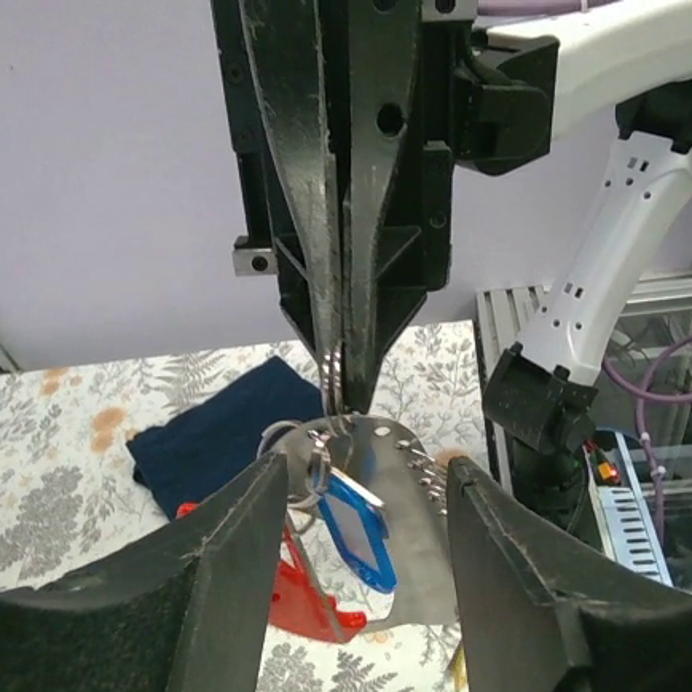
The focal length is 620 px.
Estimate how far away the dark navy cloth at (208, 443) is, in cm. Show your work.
True size ≈ 21.7 cm
Endpoints: (143, 483), (308, 383)
Size in pixels = √((308 - 143)² + (483 - 383)²) = 193 px
Distance = focal length × true size / size in pixels = 620 × 21.7 / 193 = 69.7 cm
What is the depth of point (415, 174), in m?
0.199
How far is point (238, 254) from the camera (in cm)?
22.4
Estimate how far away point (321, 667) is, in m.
0.520
